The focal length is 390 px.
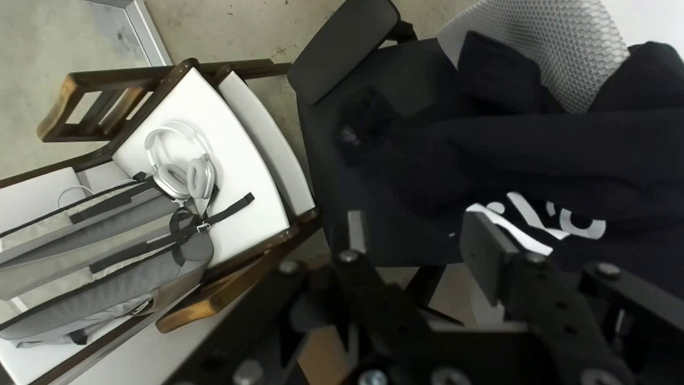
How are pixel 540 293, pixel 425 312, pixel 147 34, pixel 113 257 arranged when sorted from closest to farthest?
1. pixel 540 293
2. pixel 425 312
3. pixel 113 257
4. pixel 147 34

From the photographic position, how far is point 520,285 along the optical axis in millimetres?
122

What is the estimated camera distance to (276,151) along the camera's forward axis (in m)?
1.057

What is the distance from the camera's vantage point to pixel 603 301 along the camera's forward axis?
11.5 centimetres

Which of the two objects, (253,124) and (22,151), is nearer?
(253,124)

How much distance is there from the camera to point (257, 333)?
0.091 metres

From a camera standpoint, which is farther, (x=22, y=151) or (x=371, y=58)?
(x=22, y=151)

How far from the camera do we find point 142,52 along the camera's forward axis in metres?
1.505

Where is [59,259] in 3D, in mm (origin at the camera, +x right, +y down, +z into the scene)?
(-621, 146, 861)

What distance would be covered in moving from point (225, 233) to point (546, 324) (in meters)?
1.048

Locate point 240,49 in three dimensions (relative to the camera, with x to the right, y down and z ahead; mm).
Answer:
(-364, -512, 1403)

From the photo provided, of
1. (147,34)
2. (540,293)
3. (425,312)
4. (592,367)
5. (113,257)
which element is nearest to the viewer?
(592,367)

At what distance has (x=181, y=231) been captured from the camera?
104.0cm

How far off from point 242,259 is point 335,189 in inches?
12.00

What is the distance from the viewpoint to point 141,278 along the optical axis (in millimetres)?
950

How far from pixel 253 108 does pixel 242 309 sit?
3.243ft

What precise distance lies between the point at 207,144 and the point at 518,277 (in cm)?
91.8

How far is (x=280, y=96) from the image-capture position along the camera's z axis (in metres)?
1.390

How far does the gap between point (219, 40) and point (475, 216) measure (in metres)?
1.471

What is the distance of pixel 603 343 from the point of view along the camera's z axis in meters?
0.085

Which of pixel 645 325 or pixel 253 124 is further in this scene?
pixel 253 124

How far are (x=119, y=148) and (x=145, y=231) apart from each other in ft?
0.811

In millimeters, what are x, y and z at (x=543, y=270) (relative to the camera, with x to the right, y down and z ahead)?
(62, 24, 121)
